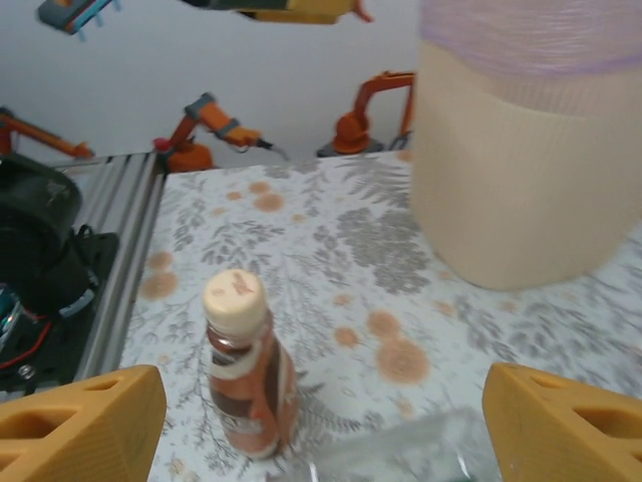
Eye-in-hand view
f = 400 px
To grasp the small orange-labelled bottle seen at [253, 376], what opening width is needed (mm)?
50 millimetres
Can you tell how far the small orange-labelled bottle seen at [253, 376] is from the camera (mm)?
228 millimetres
